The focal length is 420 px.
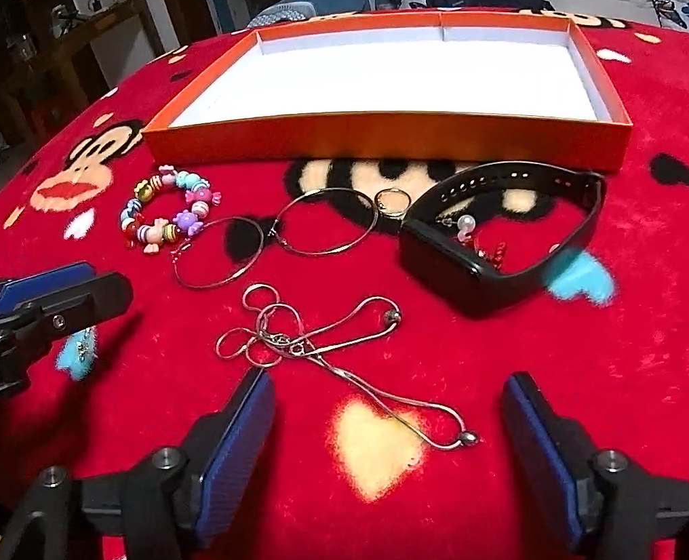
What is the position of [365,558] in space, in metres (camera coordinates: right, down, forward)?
(0.004, 0.078, 0.098)

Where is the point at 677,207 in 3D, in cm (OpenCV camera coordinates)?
(16.2, -3.5, 15.4)

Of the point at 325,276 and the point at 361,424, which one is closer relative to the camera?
the point at 361,424

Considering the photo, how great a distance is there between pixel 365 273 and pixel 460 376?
0.059 meters

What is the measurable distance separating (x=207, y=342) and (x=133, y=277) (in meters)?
0.072

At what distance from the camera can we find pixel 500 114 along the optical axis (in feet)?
0.573

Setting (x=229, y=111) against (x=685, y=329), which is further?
(x=229, y=111)

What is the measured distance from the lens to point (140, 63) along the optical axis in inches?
90.31

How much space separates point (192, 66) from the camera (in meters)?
0.446

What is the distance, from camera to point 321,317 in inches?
6.19

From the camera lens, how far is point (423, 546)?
3.81 inches

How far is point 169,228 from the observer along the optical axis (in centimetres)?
20.4

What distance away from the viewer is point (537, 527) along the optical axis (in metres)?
0.092

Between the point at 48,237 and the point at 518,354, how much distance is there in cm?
31.5

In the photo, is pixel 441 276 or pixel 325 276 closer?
pixel 441 276

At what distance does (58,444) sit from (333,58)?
1.121 ft

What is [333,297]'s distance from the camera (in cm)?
16.3
